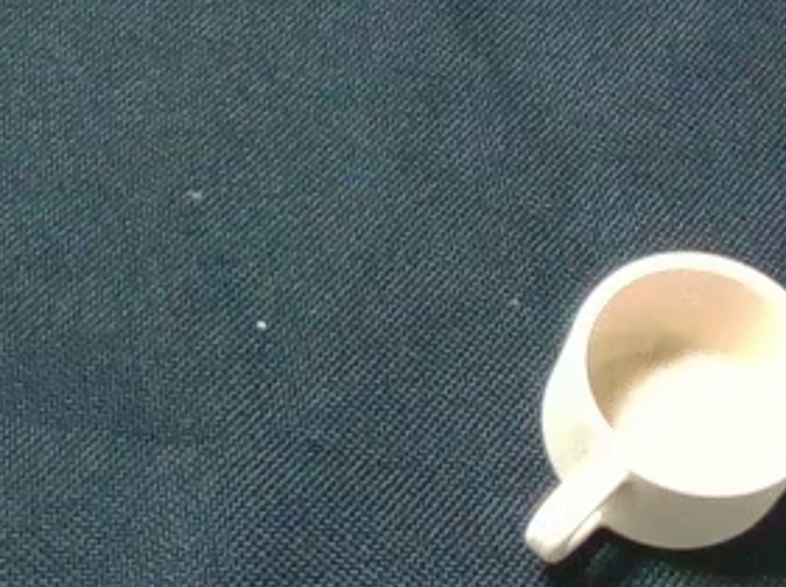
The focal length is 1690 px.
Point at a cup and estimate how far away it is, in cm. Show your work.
Location: (686, 409)
Opposite edges: (670, 545), (707, 256)
Size in the image = √((707 − 670)² + (545 − 256)²) = 291 px
Real size ≈ 6.0 cm
Distance from the camera = focal length × real size ÷ size in the image = 1690 × 6.0 ÷ 291 = 34.8 cm
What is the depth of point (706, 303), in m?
0.362
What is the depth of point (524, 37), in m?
0.431
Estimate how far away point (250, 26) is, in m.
0.429
